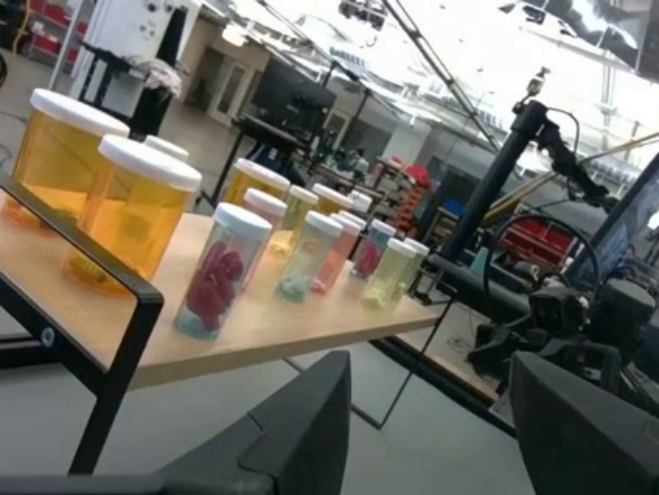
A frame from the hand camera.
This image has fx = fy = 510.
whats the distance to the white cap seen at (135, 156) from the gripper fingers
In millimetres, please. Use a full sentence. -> The gap from the gripper tips to the white cap seen at (135, 156) is around 184mm.
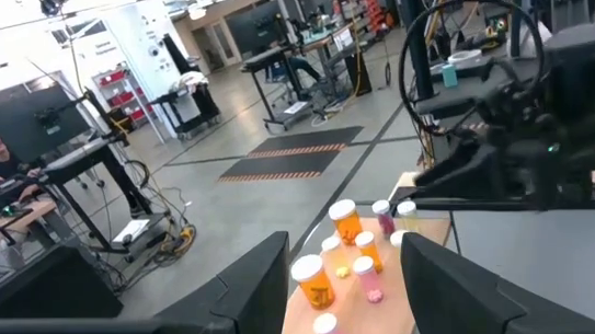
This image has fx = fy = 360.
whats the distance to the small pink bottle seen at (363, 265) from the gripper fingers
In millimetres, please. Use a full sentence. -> The gap from the gripper tips to the small pink bottle seen at (363, 265) is around 359mm.
